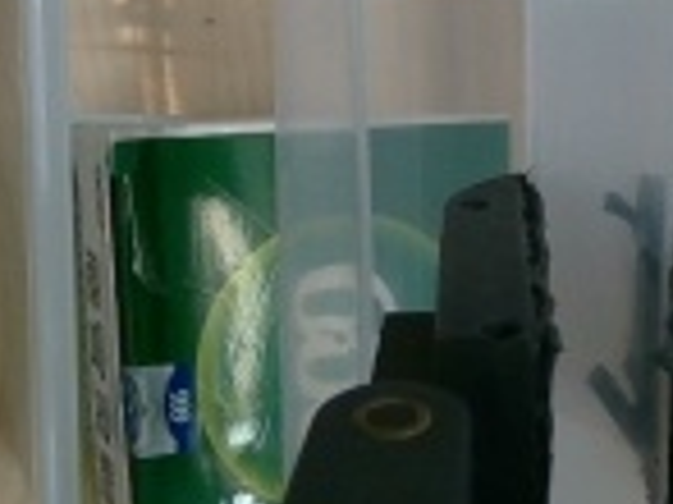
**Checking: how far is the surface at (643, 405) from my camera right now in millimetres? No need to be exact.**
about 94 millimetres

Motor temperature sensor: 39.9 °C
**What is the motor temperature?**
39.9 °C

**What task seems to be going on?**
The gripper seems to be reaching toward a packet in a clear container, perhaps to pick it up.

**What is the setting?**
A clear plastic bin or compartment

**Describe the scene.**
A shiny green packet with a yellow-green ring and pale lettering stands behind a clear plastic panel. Black gripper parts are in front of it on the right, and a beige surface shows behind. The image is rather blurry.

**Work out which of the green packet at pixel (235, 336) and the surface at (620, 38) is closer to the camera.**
the surface at (620, 38)

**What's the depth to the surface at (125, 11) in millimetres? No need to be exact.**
about 240 millimetres

